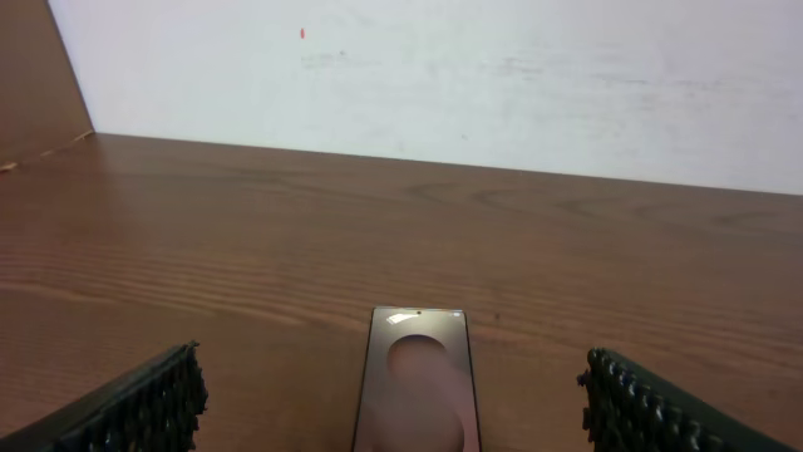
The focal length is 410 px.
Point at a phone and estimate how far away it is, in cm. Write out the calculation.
Location: (417, 412)
Edge pixels: (363, 379), (472, 379)
Apparent span = 472 - 363 = 109 px
True span ≈ 7.7 cm
Depth = focal length * true span / apparent span = 410 * 7.7 / 109 = 29.0 cm
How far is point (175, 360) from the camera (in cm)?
8.6
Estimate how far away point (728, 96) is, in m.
0.546
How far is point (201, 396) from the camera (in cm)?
9.6
